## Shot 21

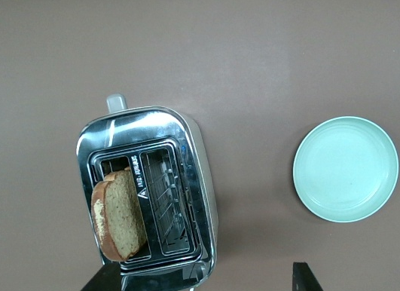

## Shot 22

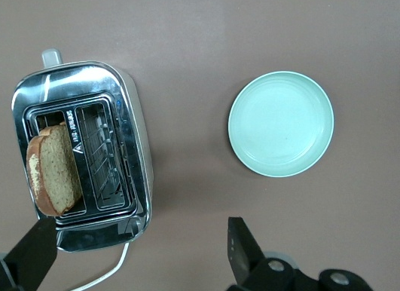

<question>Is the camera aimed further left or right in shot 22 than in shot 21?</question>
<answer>Right</answer>
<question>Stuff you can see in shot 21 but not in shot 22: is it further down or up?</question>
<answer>Up</answer>
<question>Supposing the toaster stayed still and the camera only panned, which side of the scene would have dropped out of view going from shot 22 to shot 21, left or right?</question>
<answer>Right</answer>
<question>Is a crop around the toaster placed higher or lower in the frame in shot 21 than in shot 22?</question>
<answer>Lower</answer>
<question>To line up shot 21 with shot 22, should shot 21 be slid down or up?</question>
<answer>Up</answer>
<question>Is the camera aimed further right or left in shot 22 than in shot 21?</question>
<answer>Right</answer>
